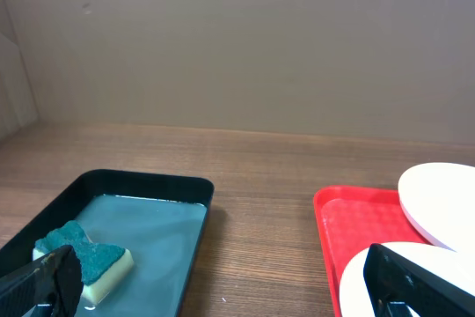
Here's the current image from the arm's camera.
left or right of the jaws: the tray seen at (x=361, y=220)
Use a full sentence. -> To reach the tray seen at (x=361, y=220), the hand has to go right.
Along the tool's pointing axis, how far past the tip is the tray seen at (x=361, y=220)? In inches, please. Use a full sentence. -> The axial distance from the jaws to the tray seen at (x=361, y=220) is 8.9 inches.
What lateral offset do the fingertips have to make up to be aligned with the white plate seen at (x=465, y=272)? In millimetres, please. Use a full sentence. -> The lateral move that lines the hand up with the white plate seen at (x=465, y=272) is 244 millimetres right.
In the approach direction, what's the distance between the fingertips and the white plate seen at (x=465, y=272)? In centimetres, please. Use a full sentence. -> The along-axis distance from the fingertips to the white plate seen at (x=465, y=272) works out to 13.5 centimetres.
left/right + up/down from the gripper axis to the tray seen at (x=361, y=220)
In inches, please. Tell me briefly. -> Move 7.1 inches right and 6.3 inches down.
